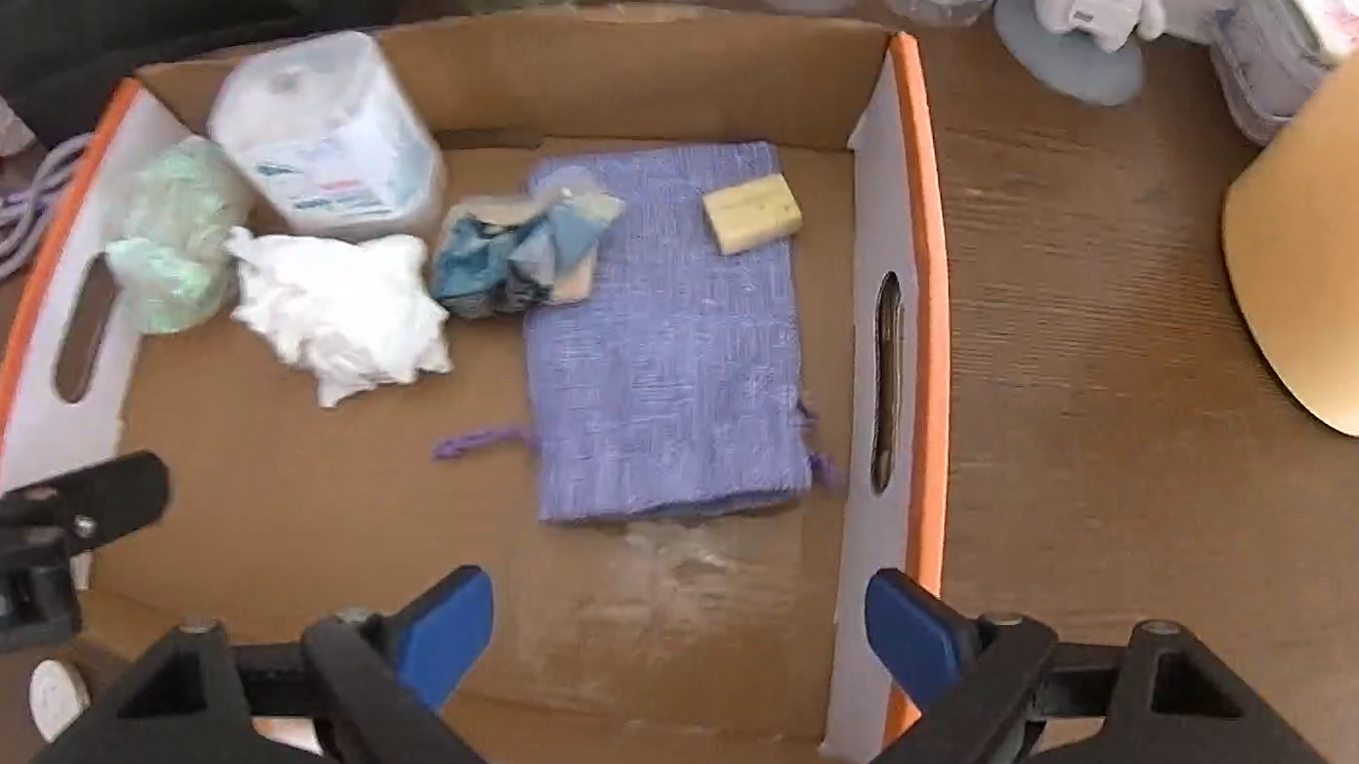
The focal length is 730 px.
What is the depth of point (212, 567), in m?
0.235
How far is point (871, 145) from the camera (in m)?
0.239
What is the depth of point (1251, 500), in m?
0.222
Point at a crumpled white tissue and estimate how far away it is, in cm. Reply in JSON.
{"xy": [348, 315], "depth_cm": 23.4}
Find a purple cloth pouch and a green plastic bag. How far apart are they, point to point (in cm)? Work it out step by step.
Purple cloth pouch: at (670, 339), depth: about 24.1 cm
Green plastic bag: at (177, 232), depth: about 23.0 cm
Gap across the image: about 20.0 cm
Depth gap = 24.1 - 23.0 = 1.1 cm
Distance = sqrt(gap across the image^2 + depth gap^2) = sqrt(20.0^2 + 1.1^2) = 20.0 cm
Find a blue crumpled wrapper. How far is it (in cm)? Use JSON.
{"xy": [509, 256], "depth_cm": 23.8}
